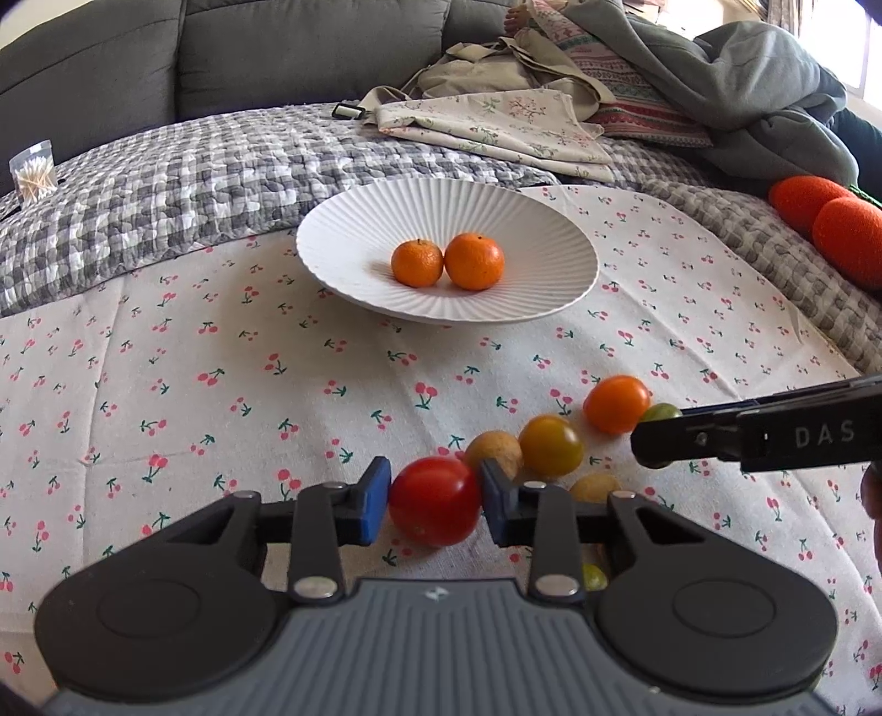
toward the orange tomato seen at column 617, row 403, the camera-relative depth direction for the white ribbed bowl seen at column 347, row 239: closer
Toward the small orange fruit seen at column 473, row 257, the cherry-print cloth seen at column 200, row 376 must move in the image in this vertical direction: up.
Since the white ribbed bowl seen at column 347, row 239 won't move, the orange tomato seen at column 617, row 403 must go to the left in the image to meet it.
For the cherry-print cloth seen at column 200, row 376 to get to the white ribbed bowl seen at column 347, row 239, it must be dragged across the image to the right.
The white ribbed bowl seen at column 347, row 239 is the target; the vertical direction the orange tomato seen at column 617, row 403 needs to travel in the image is up.
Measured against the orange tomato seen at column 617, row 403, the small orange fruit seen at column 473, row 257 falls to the left in the image.
